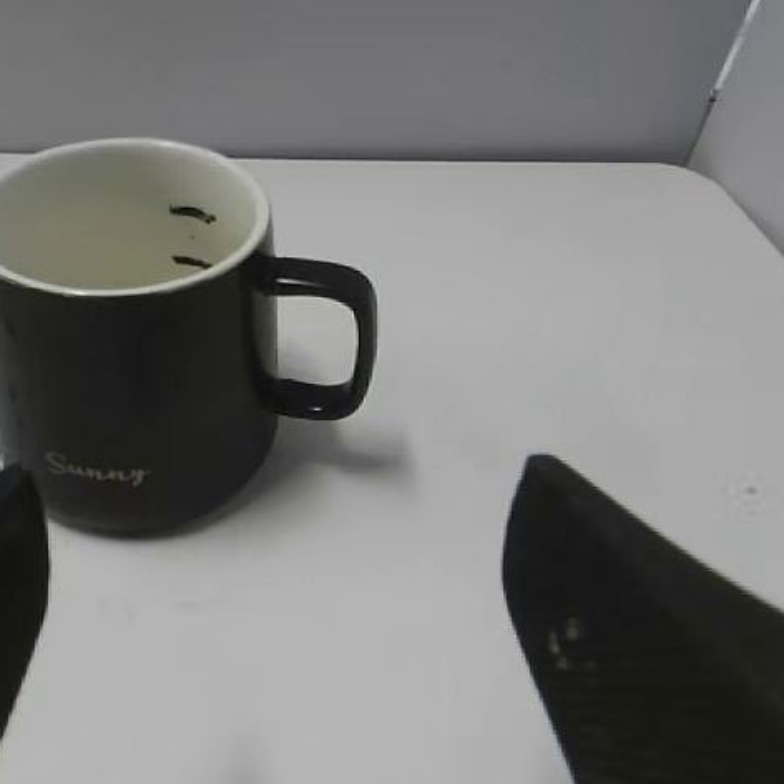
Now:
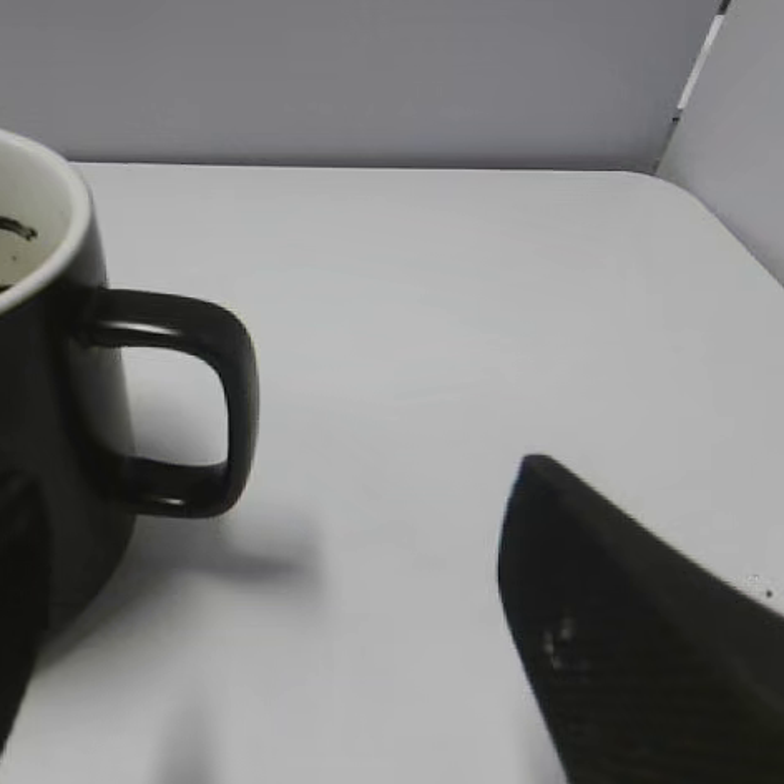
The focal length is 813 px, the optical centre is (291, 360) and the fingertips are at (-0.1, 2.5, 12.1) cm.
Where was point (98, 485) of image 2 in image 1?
[262, 393]
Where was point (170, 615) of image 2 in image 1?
[301, 495]
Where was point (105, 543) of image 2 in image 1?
[258, 439]
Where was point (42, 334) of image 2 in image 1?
[235, 292]
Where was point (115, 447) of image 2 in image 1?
[269, 371]
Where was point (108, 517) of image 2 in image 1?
[265, 417]
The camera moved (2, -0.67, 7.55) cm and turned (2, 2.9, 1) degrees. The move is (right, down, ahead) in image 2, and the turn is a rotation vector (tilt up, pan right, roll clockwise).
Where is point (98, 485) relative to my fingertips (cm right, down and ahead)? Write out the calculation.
In image 1: (262, 393)
Lens distortion: small
Without the rotation = (262, 393) rotated by (-2, -2.9, -1) degrees = (221, 422)
Disparity in x = 221 - 98 = 123 px
Pixels from centre = 221 - 291 = -70 px
Depth = (focal length * move right - pixels from centre * move ahead) / disparity = (813 * 2 - (-70) * 7.55) / 123 = (1626 - (-528.5)) / 123 = 2154.5 / 123 = 17.5 cm
Right of the camera = (x - centre x) * depth / focal length = (98 - 291) * 17.5 / 813 = -4.2 cm
Down from the camera = (y - centre y) * depth / focal length = (485 - 360) * 17.5 / 813 = 2.7 cm
Offset = (right, down, depth) - fingertips = (-4.2, 2.7, 17.5) - (-0.1, 2.5, 12.1) = (-4.1, 0.2, 5.4) cm
Would the fingertips close on that exact spot? no
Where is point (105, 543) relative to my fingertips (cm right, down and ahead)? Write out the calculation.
In image 1: (258, 439)
Lens distortion: small
Without the rotation = (258, 439) rotated by (-2, -2.9, -1) degrees = (218, 469)
Disparity in x = 218 - 105 = 113 px
Pixels from centre = 218 - 291 = -73 px
Depth = (focal length * move right - pixels from centre * move ahead) / disparity = (813 * 2 - (-73) * 7.55) / 113 = (1626 - (-551.15)) / 113 = 2177.15 / 113 = 19.3 cm
Right of the camera = (x - centre x) * depth / focal length = (105 - 291) * 19.3 / 813 = -4.4 cm
Down from the camera = (y - centre y) * depth / focal length = (543 - 360) * 19.3 / 813 = 4.3 cm
Offset = (right, down, depth) - fingertips = (-4.4, 4.3, 19.3) - (-0.1, 2.5, 12.1) = (-4.3, 1.8, 7.2) cm
Would the fingertips close on that exact spot? no
